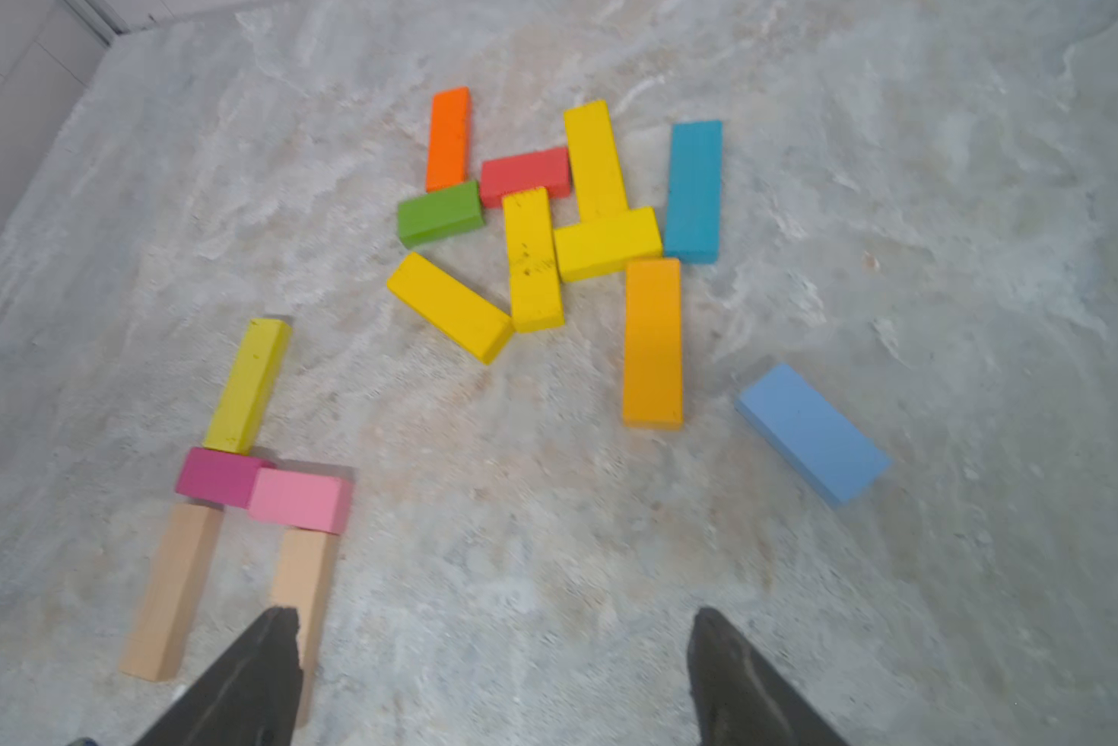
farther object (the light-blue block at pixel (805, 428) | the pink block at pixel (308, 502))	pink block
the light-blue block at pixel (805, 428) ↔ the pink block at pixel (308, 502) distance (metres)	0.269
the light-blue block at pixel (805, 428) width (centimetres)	3.2
